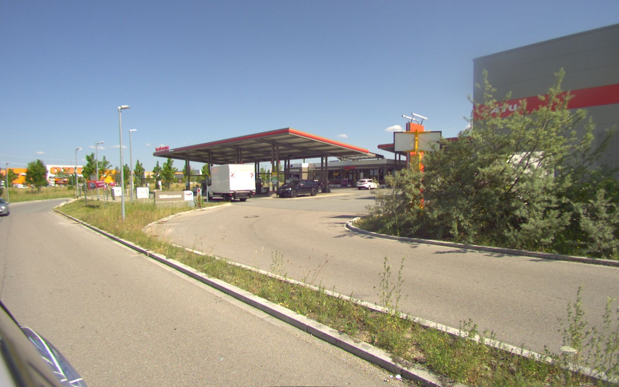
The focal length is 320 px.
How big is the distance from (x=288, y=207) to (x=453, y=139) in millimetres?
14579

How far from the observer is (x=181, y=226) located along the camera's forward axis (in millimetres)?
14479

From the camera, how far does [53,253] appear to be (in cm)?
852

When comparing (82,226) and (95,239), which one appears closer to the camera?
(95,239)

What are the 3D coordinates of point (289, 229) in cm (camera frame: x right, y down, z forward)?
(-59, 134, 1201)

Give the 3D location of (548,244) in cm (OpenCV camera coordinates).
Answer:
(477, 100, 628)

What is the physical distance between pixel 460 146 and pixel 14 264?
1084 cm

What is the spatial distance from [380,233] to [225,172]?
19.9 metres

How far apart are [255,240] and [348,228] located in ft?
10.9

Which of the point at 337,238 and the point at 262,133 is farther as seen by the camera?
the point at 262,133

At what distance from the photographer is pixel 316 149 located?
3661 centimetres

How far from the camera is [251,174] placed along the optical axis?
1077 inches

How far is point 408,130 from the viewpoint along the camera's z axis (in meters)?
11.9

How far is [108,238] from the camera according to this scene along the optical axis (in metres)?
11.3

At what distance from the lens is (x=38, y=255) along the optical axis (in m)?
8.37

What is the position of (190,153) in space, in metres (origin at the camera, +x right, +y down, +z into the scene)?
(-16.88, -5.53, 47.50)

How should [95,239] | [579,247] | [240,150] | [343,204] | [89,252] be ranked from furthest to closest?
[240,150] > [343,204] > [95,239] > [89,252] > [579,247]

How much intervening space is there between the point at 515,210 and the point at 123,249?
406 inches

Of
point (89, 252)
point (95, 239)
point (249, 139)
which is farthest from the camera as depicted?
point (249, 139)

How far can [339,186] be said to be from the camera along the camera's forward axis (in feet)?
185

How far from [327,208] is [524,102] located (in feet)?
45.6

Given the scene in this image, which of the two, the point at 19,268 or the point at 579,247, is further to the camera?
the point at 19,268

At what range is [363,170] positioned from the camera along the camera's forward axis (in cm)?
5174
